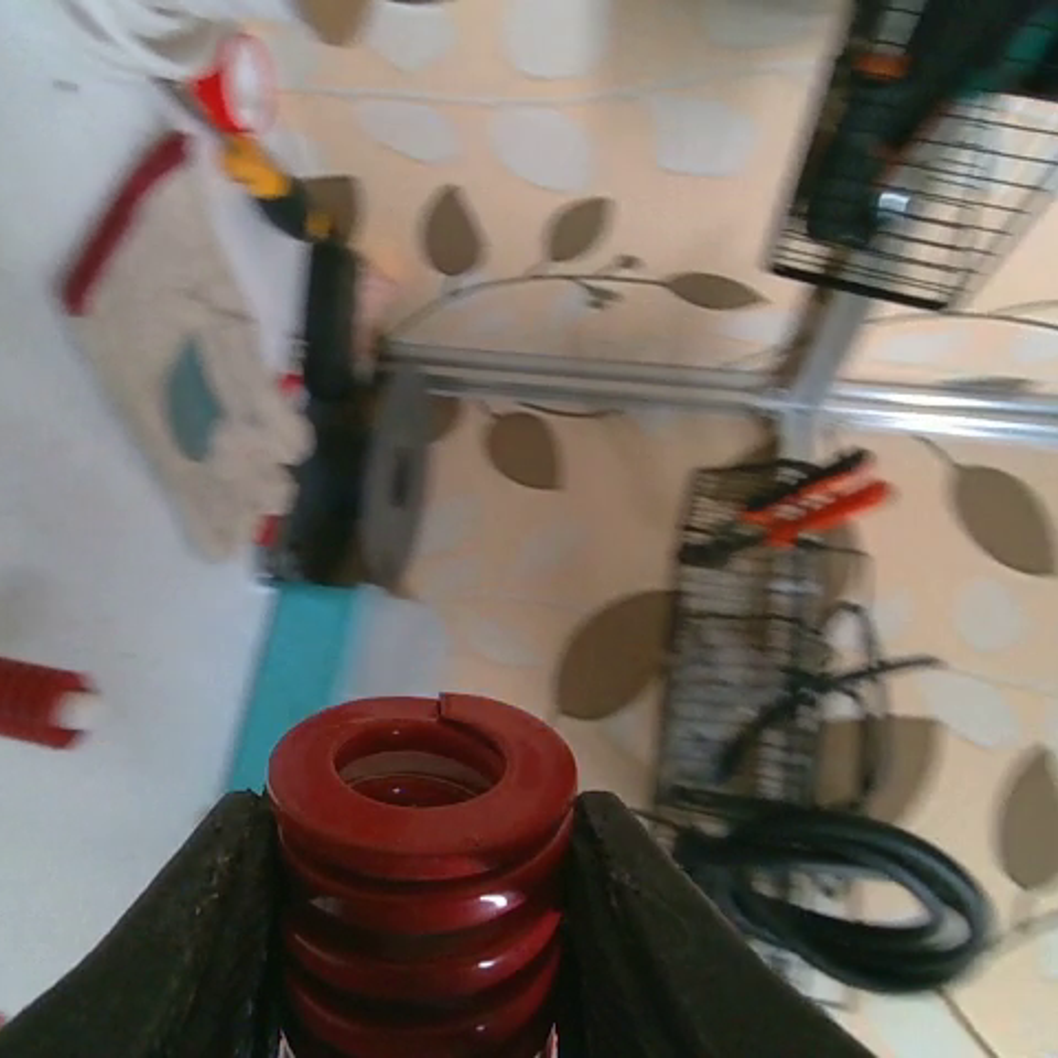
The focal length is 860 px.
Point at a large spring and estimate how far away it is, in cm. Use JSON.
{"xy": [406, 970], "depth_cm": 7.7}
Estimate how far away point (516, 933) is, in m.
0.079
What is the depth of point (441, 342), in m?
0.876
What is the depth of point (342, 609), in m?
0.660
